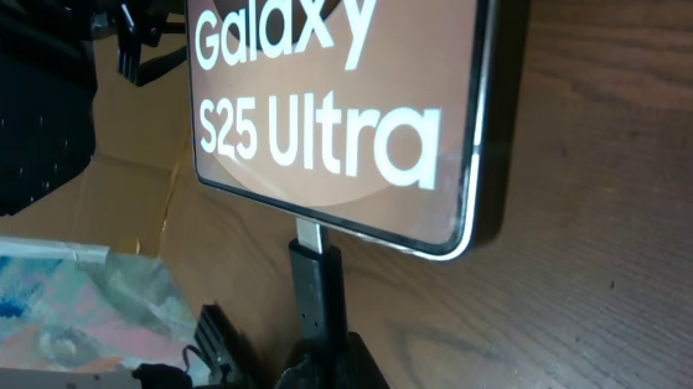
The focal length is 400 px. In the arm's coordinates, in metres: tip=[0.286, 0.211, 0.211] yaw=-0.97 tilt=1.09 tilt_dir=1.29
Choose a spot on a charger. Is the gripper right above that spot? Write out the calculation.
Charger: pixel (311, 291)
Spot straight below the gripper: (614, 363)
Gap right in the picture: about 0.011 m (measured in the arm's xy plane; from this camera angle, the point appears left of the landing spot)
Gap up in the picture: about 0.016 m
Picture right, in the arm's axes = (cos(yaw), sin(yaw)) = (cos(-0.97), sin(-0.97)) = (0.565, -0.825)
Picture up, in the arm's axes = (-sin(yaw), cos(yaw)) = (0.825, 0.565)
Move = gap right * picture right + gap up * picture up = 0.011 * (0.565, -0.825) + 0.016 * (0.825, 0.565) = (0.019, 0.000) m
Target = tip + move = (0.286, 0.211) + (0.019, 0.000) = (0.305, 0.211) m
Length of the move = sqrt(0.019^2 + 0.000^2) = 0.019 m
Lined up (within 0.02 m)? 0.019 < 0.02, so yes
